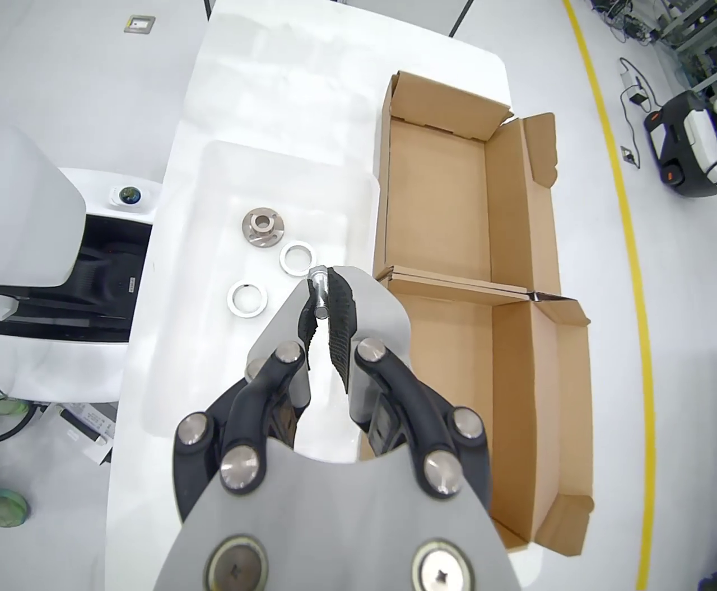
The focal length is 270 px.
the flange near (262, 226) or point (516, 34) farther away = point (516, 34)
depth of point (215, 253) (millimeters) = 356
point (516, 34) / the flange near (262, 226) distance (millimeters) = 2408
far object point (268, 257) vs point (57, 306) = point (57, 306)
point (54, 488) camera depth (millimeters) = 720
